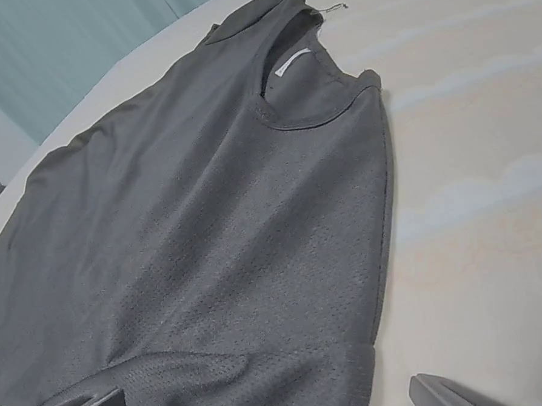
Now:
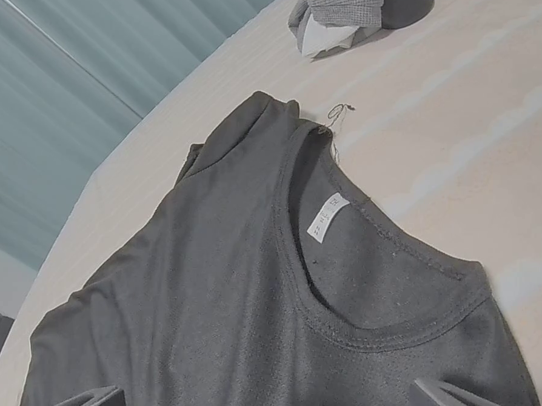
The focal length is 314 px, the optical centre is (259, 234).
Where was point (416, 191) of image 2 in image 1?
[362, 52]
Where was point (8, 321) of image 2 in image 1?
[1, 189]
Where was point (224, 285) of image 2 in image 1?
[202, 107]
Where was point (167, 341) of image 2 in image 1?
[145, 146]
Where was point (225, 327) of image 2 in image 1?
[192, 130]
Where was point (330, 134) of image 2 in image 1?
[320, 19]
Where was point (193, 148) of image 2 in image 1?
[214, 27]
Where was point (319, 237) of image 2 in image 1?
[281, 73]
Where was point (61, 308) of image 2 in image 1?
[63, 148]
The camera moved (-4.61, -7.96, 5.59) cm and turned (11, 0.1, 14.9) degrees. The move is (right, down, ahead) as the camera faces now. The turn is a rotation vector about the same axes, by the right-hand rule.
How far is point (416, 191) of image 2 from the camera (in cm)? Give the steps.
In image 1: (362, 52)
Lens distortion: too large to triangulate
Estimated depth ~ 16.5 cm
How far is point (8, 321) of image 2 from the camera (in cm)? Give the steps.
In image 1: (1, 189)
Lens distortion: too large to triangulate
Estimated depth ~ 179.7 cm
